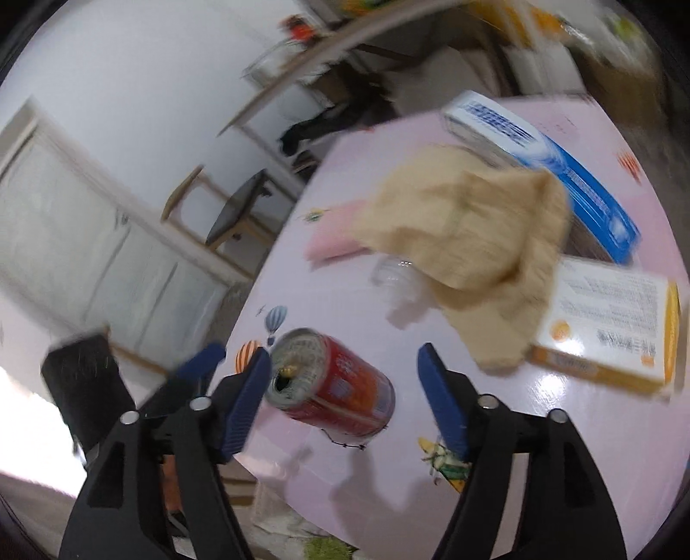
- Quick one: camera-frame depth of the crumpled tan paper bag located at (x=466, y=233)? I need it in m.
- Approximately 0.182 m.
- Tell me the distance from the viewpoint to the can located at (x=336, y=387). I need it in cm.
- About 15.7 cm from the camera.
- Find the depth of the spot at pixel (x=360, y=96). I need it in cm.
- Somewhere near 93.8 cm.
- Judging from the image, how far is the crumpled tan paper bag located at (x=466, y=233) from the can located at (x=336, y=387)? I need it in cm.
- Somewhere around 14.4 cm.
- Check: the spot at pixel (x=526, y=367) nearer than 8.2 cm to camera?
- No
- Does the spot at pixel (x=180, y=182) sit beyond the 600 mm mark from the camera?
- Yes
